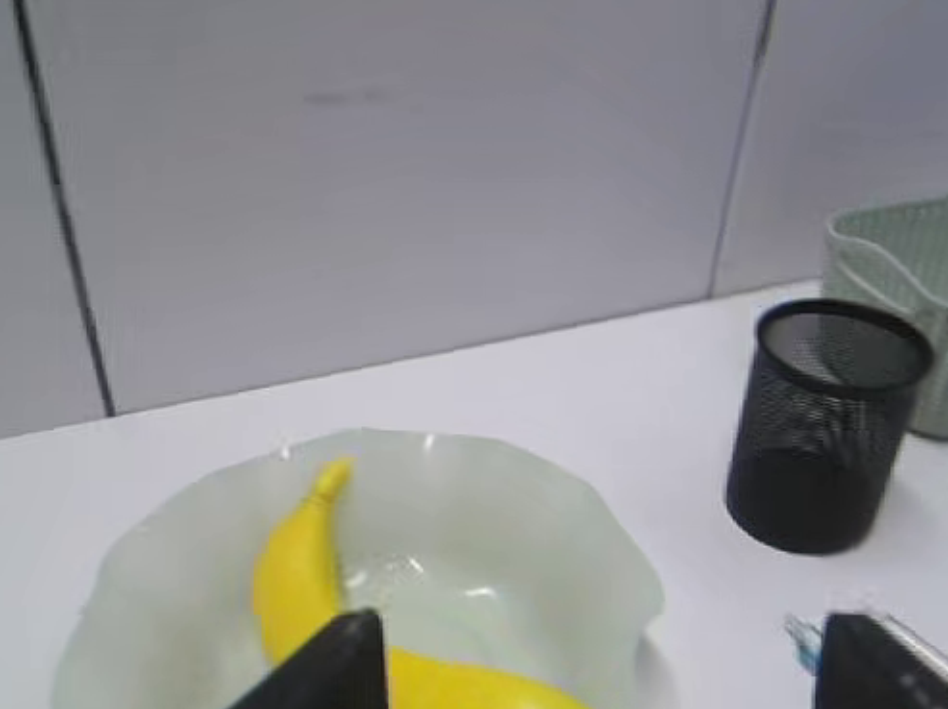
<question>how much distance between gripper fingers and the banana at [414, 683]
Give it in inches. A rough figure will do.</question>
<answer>I estimate 9 inches.</answer>
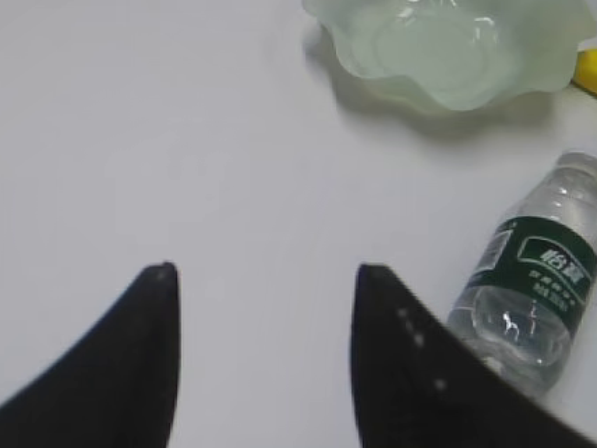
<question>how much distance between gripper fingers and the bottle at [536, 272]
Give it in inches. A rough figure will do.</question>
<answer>I estimate 10 inches.</answer>
